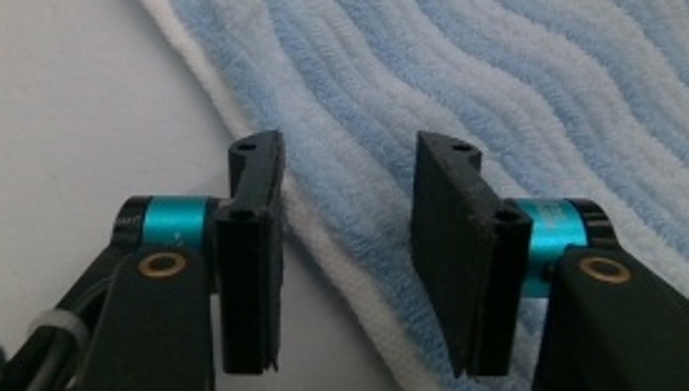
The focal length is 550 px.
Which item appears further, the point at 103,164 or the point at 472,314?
the point at 103,164

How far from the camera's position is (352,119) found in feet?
0.41

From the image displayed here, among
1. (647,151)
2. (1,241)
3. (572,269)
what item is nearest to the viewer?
(572,269)

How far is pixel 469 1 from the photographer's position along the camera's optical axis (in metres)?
0.15

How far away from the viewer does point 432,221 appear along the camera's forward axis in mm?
88

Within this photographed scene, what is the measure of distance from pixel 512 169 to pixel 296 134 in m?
0.05

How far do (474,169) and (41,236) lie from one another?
85 mm

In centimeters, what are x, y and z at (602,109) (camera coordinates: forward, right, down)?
(13.4, 6.1, -2.1)

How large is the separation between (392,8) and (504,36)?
30 mm

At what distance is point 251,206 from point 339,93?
62 mm

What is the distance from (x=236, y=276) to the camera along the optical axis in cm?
7.4

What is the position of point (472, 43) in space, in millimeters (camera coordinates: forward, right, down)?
(140, 32, -39)

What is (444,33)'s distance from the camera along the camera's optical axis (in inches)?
5.52

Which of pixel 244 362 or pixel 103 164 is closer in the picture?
pixel 244 362

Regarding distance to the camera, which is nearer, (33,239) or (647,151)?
(33,239)

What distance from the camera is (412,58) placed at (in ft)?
0.45

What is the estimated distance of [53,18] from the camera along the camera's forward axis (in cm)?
13.0

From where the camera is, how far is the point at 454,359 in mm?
81

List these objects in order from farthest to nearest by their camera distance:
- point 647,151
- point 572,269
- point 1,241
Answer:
point 647,151 > point 1,241 > point 572,269

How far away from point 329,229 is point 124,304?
0.06 metres

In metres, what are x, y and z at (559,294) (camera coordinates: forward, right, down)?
(0.070, 0.026, 0.012)

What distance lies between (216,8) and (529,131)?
8.3 cm

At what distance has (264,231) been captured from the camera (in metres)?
0.07
